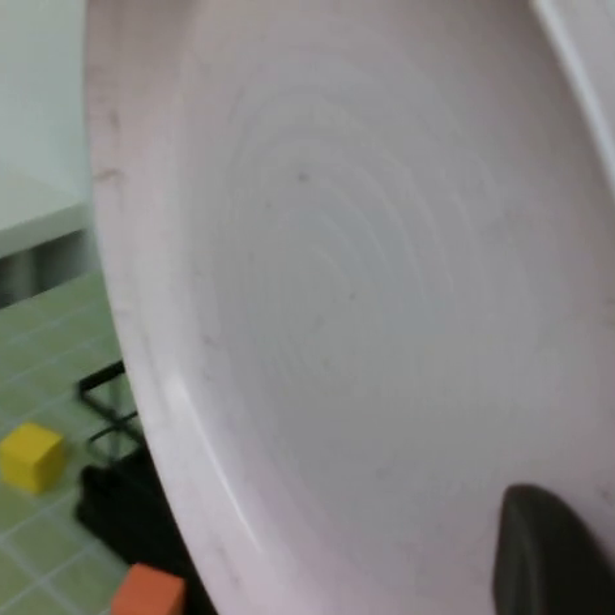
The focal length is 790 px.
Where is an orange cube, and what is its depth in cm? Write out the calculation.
Position in the image: (149, 599)
Edges: (115, 595), (183, 595)
Span in the image = 183 - 115 = 68 px
Physical span ≈ 4.1 cm
Distance = focal length × physical span / span in the image = 790 × 4.1 / 68 = 47.6 cm
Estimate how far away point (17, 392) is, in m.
0.671
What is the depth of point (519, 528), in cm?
10.4
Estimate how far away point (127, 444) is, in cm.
62.0
